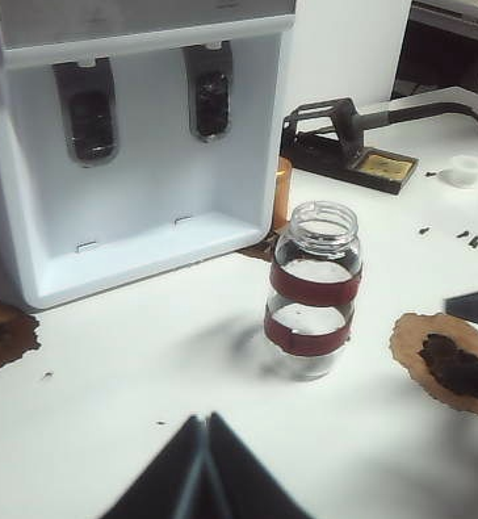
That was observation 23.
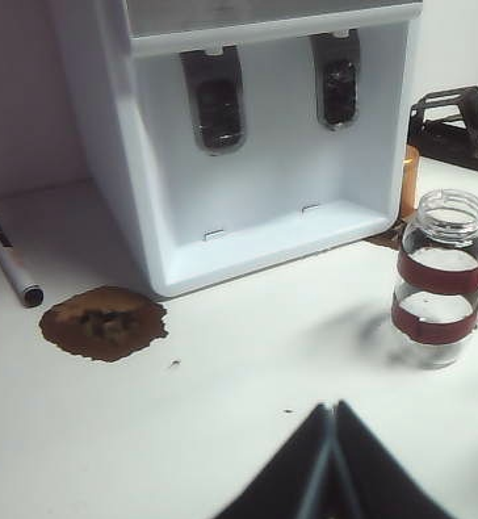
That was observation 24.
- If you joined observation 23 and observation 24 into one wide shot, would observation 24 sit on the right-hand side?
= no
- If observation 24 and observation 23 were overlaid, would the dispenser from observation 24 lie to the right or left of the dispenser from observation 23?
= right
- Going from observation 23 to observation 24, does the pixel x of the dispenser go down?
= no
